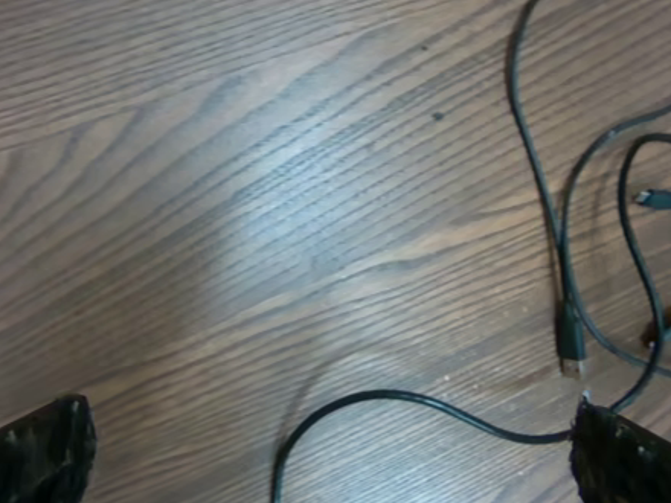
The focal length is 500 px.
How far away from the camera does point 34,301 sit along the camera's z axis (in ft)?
0.816

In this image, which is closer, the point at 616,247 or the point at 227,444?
the point at 227,444

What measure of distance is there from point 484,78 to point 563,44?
6.0cm

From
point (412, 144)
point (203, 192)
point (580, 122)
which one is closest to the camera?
point (203, 192)

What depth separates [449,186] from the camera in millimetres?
292

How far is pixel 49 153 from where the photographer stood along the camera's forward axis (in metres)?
0.249

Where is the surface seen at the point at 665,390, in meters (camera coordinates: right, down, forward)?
(0.221, 0.093, 0.326)

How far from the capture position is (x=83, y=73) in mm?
251

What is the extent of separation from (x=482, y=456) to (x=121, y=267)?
23.6 cm

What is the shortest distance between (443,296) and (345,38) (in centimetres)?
15.8

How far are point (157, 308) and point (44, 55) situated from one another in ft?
0.456

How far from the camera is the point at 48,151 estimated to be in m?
0.248

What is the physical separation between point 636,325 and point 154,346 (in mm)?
298

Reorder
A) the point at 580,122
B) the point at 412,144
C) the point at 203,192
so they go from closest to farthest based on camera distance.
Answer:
the point at 203,192 → the point at 412,144 → the point at 580,122

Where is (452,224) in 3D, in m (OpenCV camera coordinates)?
(0.069, -0.016, 0.293)

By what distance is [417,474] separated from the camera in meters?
0.292

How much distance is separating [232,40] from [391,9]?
92 millimetres

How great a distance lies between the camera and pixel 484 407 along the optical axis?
0.984 ft

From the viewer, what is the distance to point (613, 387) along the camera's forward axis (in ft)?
1.043

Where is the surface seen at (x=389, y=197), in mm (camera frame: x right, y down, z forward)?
(31, -31, 285)

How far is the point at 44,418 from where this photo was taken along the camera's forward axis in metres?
0.081

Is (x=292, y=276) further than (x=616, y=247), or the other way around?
(x=616, y=247)

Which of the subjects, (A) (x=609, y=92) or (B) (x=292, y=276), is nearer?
(B) (x=292, y=276)
